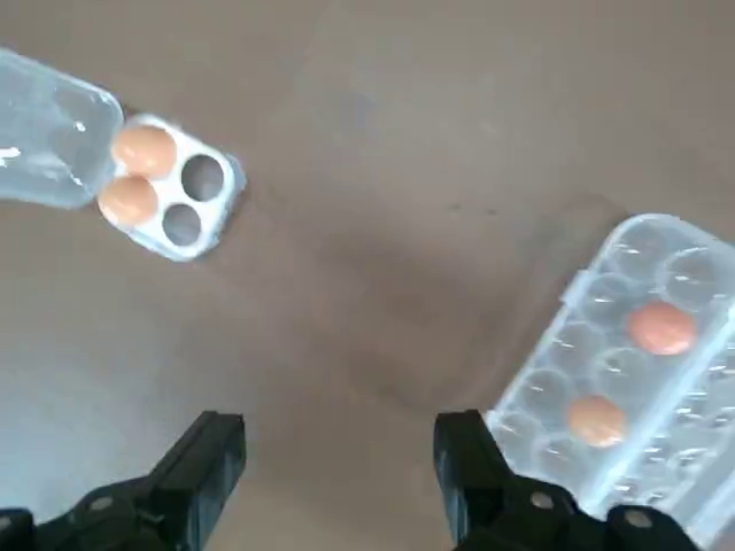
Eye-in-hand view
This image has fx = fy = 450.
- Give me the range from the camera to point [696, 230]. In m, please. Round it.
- Point [696, 230] sits about 0.33 m away.
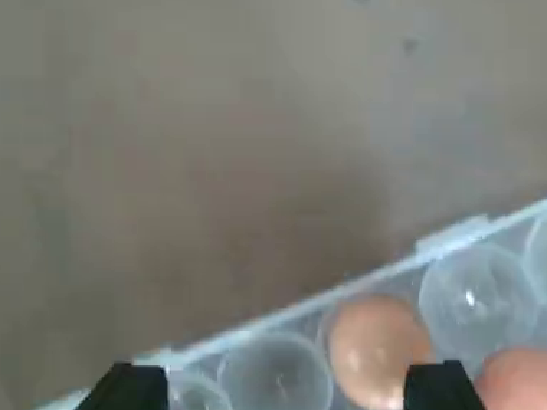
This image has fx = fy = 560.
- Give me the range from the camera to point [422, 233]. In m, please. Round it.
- Point [422, 233] sits about 0.26 m away.
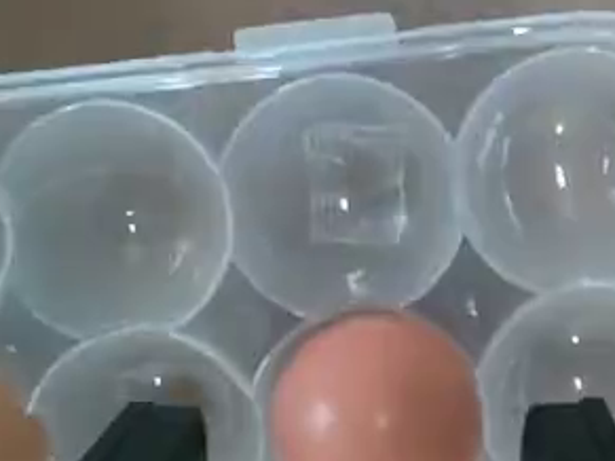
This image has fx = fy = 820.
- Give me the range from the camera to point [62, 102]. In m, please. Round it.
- Point [62, 102] sits about 0.17 m away.
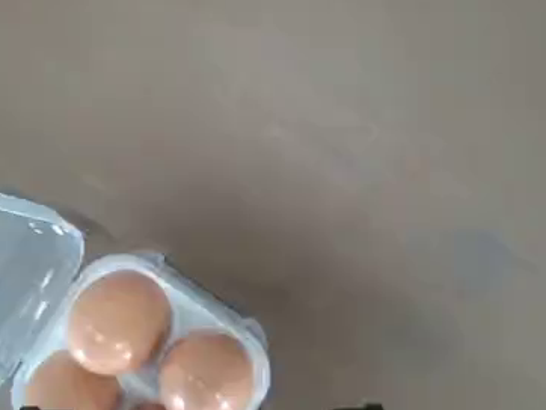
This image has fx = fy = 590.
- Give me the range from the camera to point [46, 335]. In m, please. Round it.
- Point [46, 335] sits about 0.27 m away.
